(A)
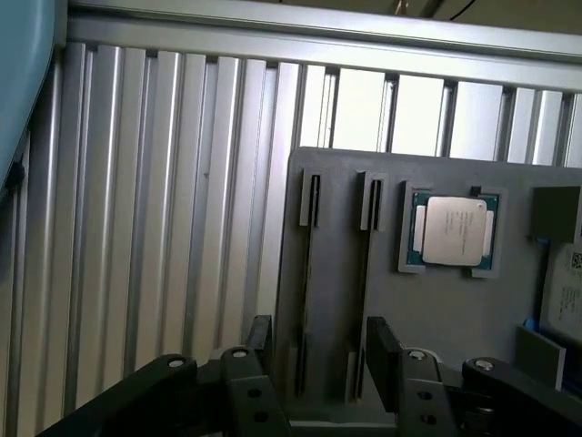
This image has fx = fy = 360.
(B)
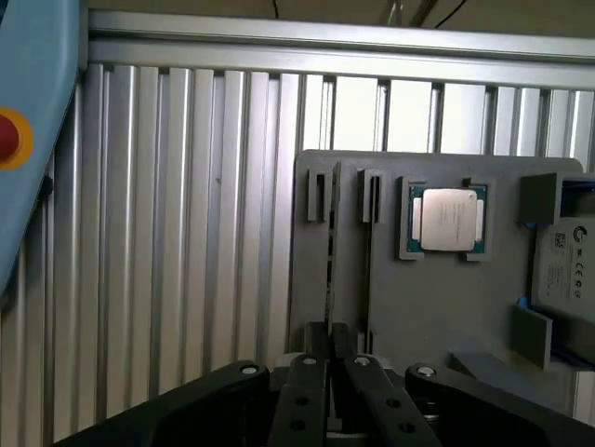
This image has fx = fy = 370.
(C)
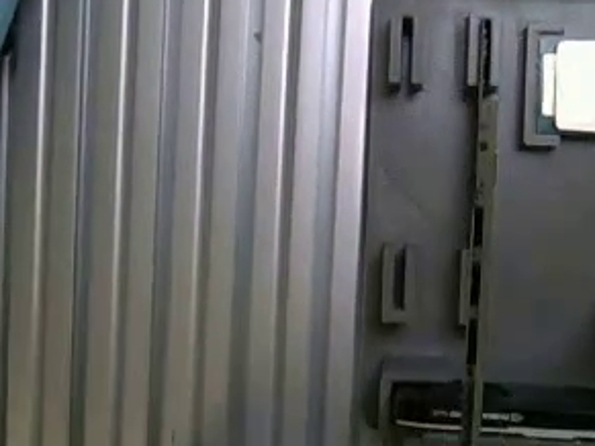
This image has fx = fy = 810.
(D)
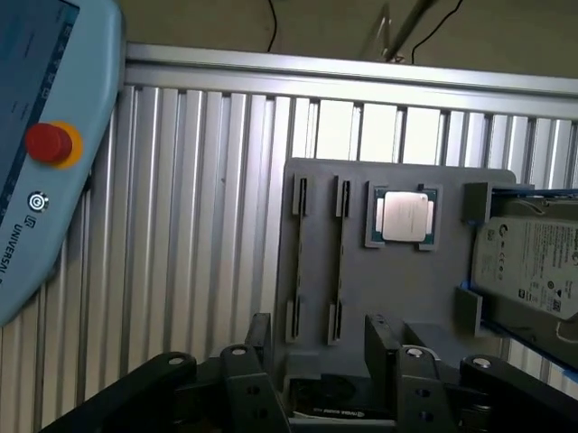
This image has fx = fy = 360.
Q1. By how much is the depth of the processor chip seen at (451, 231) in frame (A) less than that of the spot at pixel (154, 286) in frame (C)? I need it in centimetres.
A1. 19.1 centimetres

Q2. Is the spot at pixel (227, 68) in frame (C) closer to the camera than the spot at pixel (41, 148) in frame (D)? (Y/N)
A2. N

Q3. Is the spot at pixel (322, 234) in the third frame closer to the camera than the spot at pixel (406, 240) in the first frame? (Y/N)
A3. N

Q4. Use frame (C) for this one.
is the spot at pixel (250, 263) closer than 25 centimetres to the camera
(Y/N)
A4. N

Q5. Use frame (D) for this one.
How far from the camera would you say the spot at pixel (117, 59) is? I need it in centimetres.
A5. about 27.9 centimetres

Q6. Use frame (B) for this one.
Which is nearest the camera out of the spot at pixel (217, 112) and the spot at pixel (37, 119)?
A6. the spot at pixel (37, 119)

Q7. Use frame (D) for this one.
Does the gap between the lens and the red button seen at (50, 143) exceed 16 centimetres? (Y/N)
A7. Y

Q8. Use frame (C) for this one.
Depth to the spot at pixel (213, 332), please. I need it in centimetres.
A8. about 40.9 centimetres

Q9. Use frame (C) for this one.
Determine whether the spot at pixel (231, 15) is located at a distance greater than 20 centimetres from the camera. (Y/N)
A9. Y

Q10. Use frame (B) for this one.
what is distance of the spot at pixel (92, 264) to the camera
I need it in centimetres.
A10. about 27.0 centimetres

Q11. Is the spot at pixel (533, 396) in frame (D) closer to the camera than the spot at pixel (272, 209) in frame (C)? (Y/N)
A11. Y

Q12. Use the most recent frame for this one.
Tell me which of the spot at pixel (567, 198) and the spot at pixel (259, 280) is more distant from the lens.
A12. the spot at pixel (259, 280)

